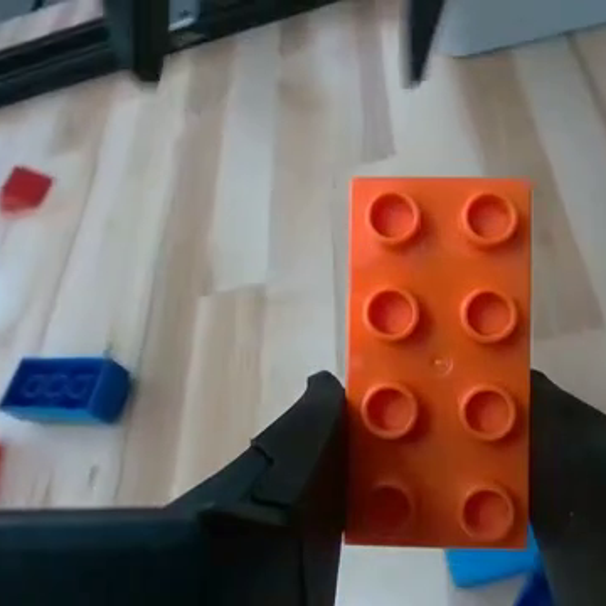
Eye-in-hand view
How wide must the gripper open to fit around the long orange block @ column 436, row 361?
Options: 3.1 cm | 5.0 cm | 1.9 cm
3.1 cm
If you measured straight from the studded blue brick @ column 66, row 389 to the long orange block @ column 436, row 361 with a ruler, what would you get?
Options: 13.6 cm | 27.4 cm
27.4 cm
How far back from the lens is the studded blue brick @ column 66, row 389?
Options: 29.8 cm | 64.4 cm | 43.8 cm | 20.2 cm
29.8 cm
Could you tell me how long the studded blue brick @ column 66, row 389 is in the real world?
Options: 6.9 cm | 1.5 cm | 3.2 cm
6.9 cm
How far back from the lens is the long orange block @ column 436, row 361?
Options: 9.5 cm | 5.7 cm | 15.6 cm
9.5 cm
